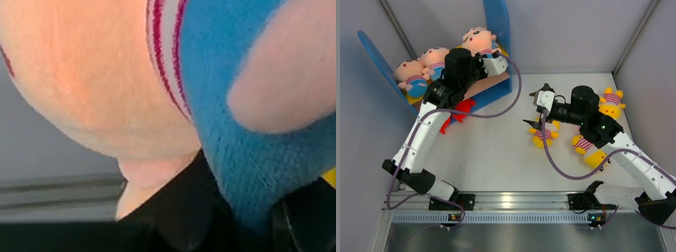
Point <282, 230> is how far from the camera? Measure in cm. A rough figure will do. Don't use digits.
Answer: Eight centimetres
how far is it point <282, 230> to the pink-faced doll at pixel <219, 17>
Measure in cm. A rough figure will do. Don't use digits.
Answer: Three centimetres
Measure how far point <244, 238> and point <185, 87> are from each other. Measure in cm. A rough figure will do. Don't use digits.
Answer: Three centimetres
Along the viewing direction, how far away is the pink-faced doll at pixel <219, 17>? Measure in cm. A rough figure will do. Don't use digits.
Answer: Eight centimetres
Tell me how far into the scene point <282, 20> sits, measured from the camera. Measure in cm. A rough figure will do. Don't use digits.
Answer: Seven centimetres
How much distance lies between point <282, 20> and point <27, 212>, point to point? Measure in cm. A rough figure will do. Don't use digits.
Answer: Sixty-four centimetres
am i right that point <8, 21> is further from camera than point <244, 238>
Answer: Yes
